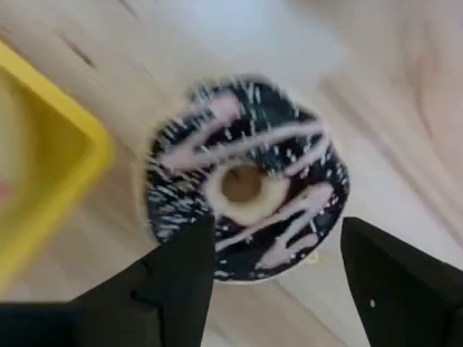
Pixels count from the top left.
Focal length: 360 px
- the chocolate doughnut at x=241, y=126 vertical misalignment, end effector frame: 2.5 centimeters up.
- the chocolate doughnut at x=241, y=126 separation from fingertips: 4.0 centimeters.
